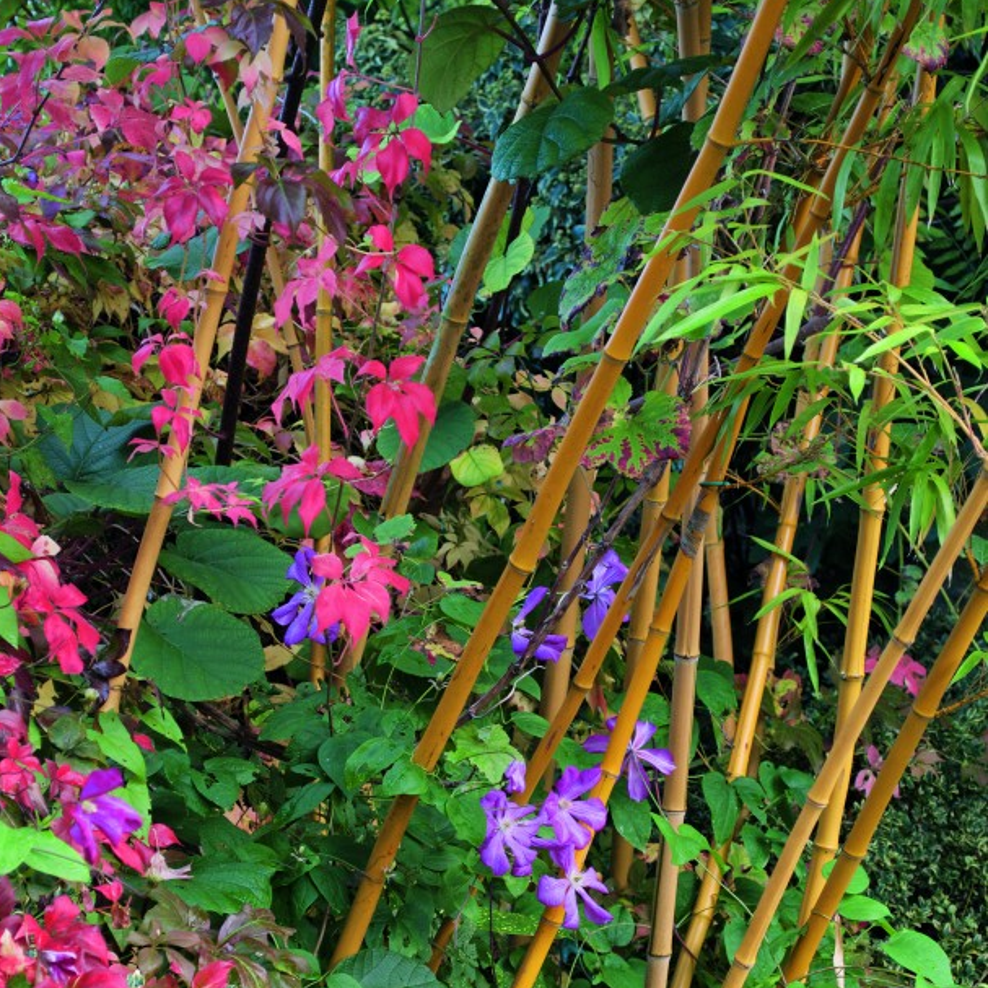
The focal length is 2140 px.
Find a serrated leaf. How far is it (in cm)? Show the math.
Pixel: (197, 651)
Edge pixels: (139, 635), (262, 668)
Span in the image = sqrt((262 - 139)^2 + (668 - 635)^2) = 127 px
Real span ≈ 14.1 cm
Depth = focal length * real span / span in the image = 2140 * 14.1 / 127 = 237.6 cm
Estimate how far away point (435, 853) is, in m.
2.474
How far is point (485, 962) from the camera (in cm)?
266.9
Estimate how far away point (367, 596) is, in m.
2.119
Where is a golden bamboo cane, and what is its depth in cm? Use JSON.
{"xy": [858, 585], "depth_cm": 237.6}
